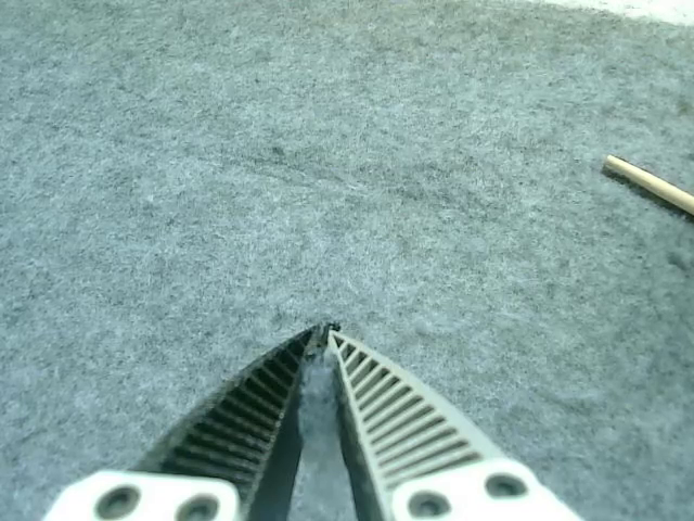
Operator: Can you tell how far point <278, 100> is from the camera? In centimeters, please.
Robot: 24 cm
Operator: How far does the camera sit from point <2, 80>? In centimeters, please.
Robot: 27 cm
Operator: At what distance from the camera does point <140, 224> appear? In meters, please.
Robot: 0.21 m
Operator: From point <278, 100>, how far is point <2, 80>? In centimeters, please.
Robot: 16 cm
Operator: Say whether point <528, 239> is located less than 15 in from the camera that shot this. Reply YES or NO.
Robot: YES
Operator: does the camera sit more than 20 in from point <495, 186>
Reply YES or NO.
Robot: NO
